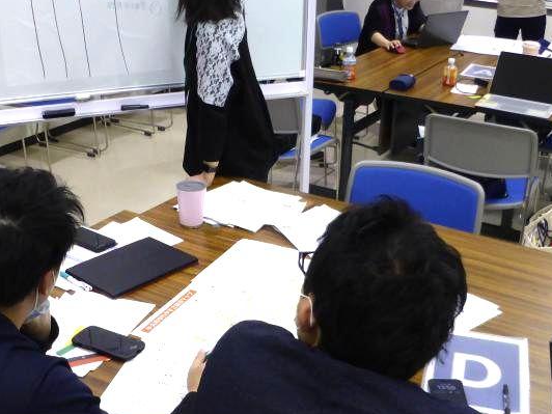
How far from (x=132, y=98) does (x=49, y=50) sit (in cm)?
37

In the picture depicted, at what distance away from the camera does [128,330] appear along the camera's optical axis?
68.8 inches

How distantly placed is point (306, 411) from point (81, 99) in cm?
225

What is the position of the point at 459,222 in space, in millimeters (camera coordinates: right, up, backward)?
(601, -51, -2432)

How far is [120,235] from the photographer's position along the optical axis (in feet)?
7.20

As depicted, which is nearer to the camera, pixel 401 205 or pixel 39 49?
pixel 401 205

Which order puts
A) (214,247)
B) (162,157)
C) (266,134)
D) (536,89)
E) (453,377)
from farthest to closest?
(162,157), (536,89), (266,134), (214,247), (453,377)

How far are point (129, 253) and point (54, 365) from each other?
87 cm

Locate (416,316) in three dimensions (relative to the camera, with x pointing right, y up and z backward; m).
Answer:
(0.19, -0.15, -1.01)

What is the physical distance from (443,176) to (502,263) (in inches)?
17.3

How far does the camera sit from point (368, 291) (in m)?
1.01

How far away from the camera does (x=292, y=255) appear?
2.08 meters

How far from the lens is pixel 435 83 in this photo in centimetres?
399

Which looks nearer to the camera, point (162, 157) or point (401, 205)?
point (401, 205)

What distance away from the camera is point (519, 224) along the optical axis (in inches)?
162

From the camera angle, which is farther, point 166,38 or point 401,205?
point 166,38

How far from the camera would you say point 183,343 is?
169 cm

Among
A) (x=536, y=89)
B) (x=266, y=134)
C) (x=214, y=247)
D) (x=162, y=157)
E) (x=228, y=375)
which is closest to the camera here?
(x=228, y=375)

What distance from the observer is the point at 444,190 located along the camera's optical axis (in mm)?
2442

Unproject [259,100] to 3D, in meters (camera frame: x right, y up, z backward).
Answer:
(-0.06, 0.39, -2.71)

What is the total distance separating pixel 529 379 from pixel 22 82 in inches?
84.1

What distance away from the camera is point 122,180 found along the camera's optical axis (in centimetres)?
469

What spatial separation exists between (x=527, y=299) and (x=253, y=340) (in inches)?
42.4
